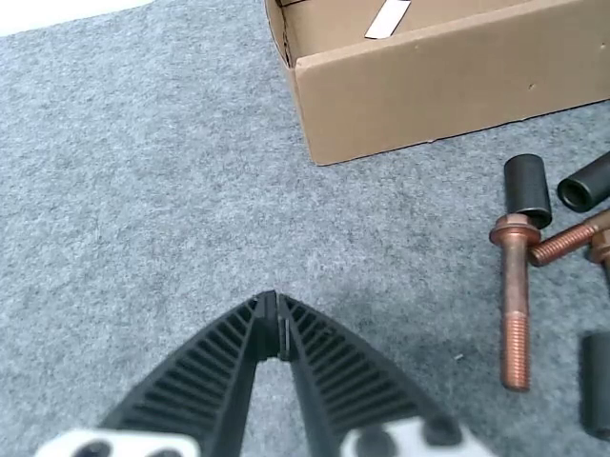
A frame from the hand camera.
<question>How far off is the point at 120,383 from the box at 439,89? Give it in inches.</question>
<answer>7.9in</answer>
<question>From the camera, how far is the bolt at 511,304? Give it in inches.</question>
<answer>6.9in</answer>
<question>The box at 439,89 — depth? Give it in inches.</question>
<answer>8.3in</answer>
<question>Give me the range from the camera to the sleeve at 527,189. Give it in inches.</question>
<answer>7.7in</answer>
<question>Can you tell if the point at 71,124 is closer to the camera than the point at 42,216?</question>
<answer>No</answer>
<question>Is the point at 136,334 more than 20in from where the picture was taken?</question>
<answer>No</answer>
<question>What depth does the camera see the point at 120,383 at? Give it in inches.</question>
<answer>7.5in</answer>
